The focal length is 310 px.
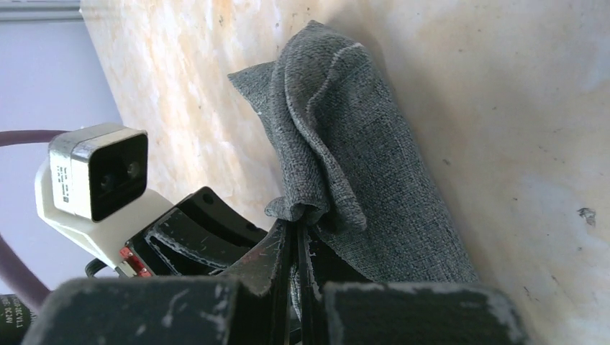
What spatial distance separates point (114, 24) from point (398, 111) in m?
0.497

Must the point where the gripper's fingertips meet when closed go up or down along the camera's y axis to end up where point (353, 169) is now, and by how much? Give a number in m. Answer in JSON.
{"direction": "up", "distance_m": 0.023}

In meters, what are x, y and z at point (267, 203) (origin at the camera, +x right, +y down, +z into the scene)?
(-0.031, 0.023, 0.252)

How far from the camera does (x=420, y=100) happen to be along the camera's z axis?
121mm

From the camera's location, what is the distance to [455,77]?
107 millimetres

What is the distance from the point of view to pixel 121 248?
6.27 inches

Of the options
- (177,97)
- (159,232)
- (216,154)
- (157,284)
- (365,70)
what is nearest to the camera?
(157,284)

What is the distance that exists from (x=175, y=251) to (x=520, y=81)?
0.162 meters

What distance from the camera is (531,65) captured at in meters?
0.090

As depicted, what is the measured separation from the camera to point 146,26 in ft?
1.122

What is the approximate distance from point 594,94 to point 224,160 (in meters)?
0.261

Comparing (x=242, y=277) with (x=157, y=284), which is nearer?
(x=157, y=284)

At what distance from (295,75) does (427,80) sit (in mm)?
51

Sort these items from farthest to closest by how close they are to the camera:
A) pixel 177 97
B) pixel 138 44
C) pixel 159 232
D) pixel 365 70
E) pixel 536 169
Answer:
pixel 138 44, pixel 177 97, pixel 159 232, pixel 365 70, pixel 536 169

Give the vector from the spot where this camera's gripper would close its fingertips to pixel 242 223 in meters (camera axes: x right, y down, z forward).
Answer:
(-0.035, 0.010, 0.044)

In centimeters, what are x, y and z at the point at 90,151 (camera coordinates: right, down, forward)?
(-10.3, -1.1, 14.8)

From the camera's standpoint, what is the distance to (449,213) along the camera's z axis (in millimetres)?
126

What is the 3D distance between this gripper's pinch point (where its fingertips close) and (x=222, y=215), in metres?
0.061

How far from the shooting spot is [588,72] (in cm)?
8.1

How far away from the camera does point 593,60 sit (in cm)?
8.0

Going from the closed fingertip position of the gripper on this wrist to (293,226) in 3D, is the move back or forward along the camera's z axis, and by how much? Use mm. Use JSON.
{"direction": "back", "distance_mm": 30}

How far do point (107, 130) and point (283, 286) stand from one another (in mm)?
149

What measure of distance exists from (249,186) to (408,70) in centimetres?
17.9

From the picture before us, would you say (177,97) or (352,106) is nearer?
(352,106)

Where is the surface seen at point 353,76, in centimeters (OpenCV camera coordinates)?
(2.0, -4.0, 12.8)

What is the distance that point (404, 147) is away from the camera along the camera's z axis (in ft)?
0.406
